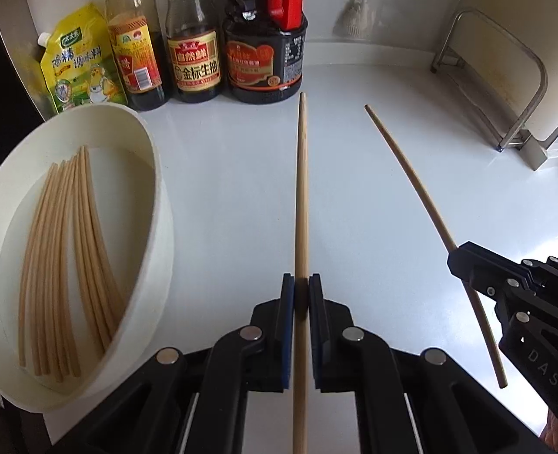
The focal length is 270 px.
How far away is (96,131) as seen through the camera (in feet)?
0.757

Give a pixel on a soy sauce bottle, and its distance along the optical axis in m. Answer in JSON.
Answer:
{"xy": [192, 31], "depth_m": 0.226}

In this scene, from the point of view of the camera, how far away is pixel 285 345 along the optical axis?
0.248 ft

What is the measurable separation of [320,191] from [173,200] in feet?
0.482

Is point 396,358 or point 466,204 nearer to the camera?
point 396,358

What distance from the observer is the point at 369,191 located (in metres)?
0.258

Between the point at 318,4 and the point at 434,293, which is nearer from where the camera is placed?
the point at 434,293

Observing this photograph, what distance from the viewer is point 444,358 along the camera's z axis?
5.8 cm

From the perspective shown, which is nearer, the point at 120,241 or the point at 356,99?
the point at 120,241

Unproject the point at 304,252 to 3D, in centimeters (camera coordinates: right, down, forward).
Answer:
(1.3, 1.3, 13.3)

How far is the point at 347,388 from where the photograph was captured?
65 mm

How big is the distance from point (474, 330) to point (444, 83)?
428 mm

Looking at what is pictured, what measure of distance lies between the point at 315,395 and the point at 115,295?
175mm

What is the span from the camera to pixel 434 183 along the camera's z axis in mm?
267

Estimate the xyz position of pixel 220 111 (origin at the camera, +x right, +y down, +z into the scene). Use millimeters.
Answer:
(-76, -144, 308)

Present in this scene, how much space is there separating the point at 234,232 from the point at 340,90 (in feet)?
0.828

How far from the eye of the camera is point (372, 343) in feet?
0.227

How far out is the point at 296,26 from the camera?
226 millimetres
